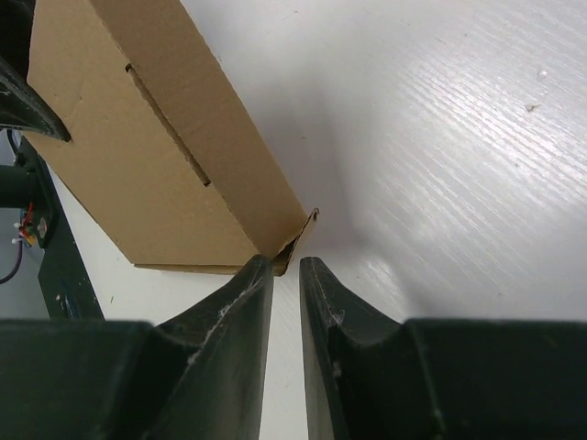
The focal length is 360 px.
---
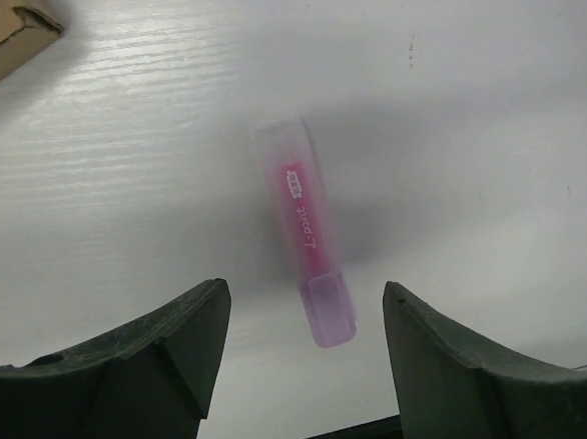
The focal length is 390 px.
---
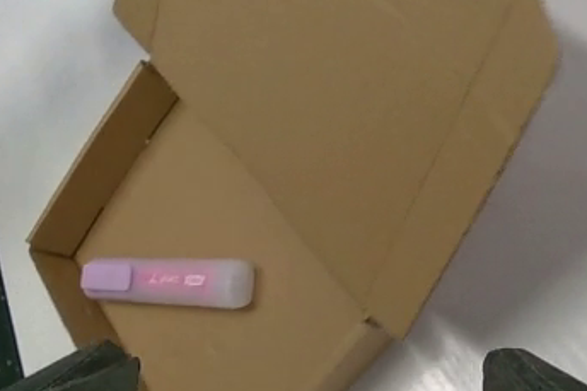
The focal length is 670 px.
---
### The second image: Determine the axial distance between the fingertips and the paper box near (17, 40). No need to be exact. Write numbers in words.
five centimetres

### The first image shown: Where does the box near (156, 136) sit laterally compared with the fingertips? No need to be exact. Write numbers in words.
left: five centimetres

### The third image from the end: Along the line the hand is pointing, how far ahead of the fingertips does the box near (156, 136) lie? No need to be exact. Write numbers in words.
three centimetres

